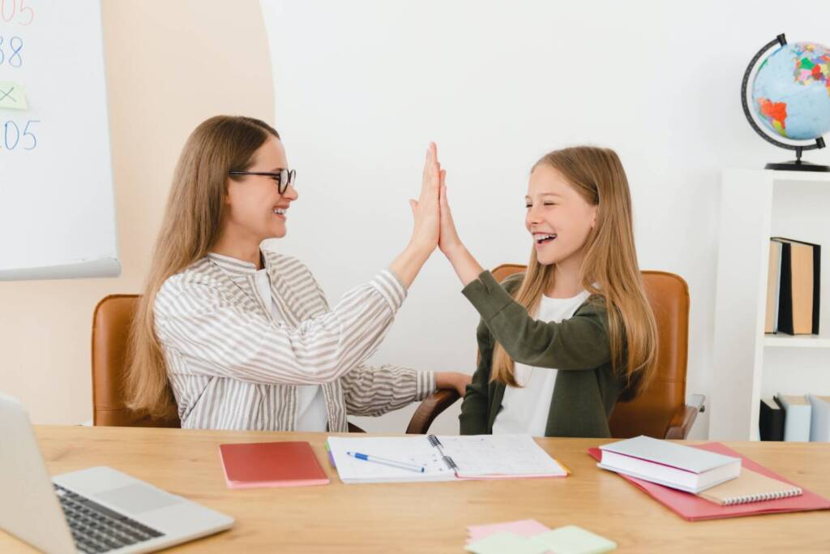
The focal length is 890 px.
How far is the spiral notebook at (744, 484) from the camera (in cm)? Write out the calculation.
Opposite edges: (699, 497), (795, 485)
Physical size ≈ 15.1 cm
Size in the image = √((795 - 699)² + (497 - 485)²) = 97 px
Distance = focal length · physical size / size in the image = 890 · 15.1 / 97 = 138.5 cm
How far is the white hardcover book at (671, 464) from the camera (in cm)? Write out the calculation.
Opposite edges: (599, 446), (735, 478)
Physical size ≈ 22.8 cm
Size in the image = √((735 - 599)² + (478 - 446)²) = 140 px
Distance = focal length · physical size / size in the image = 890 · 22.8 / 140 = 144.9 cm
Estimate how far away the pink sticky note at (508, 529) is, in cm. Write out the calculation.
Opposite edges: (468, 534), (546, 525)
Physical size ≈ 11.0 cm
Size in the image = √((546 - 468)² + (534 - 525)²) = 79 px
Distance = focal length · physical size / size in the image = 890 · 11.0 / 79 = 123.9 cm
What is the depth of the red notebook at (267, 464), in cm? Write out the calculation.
Opposite edges: (222, 466), (320, 462)
Physical size ≈ 16.4 cm
Size in the image = √((320 - 222)² + (466 - 462)²) = 98 px
Distance = focal length · physical size / size in the image = 890 · 16.4 / 98 = 148.9 cm
